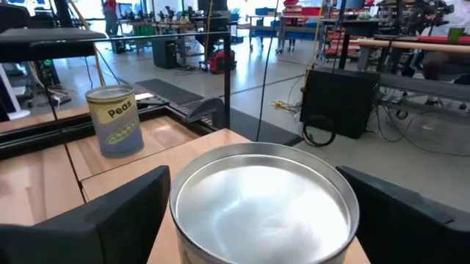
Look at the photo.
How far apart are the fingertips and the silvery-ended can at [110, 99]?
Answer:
Around 296 mm.
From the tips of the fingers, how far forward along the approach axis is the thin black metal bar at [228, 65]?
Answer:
Around 244 mm.
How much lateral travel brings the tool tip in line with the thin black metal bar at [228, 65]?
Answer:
18 mm left.
